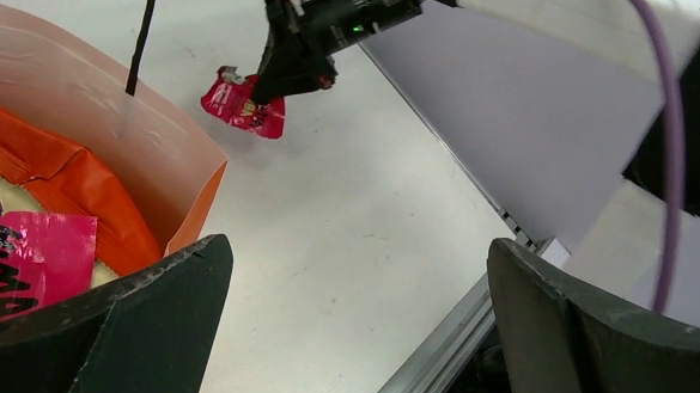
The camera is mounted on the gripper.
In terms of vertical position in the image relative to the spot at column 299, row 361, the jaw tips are further up.
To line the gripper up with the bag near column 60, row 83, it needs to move 16.3 centimetres left.
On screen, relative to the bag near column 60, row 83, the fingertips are lower.
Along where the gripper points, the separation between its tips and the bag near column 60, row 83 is 12.1 centimetres.
